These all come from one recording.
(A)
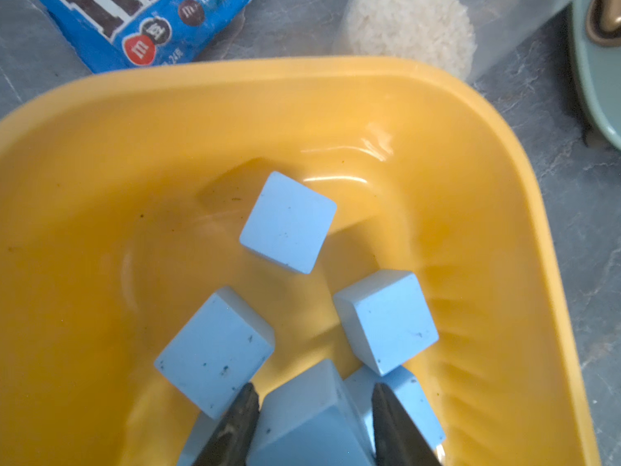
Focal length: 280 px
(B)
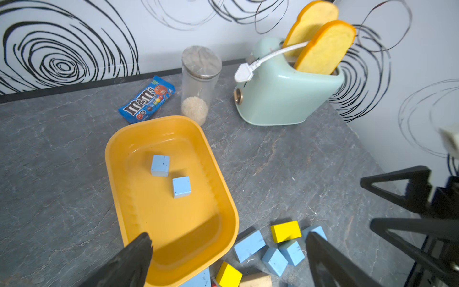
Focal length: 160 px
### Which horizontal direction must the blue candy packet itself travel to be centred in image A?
right

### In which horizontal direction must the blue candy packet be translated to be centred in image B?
right

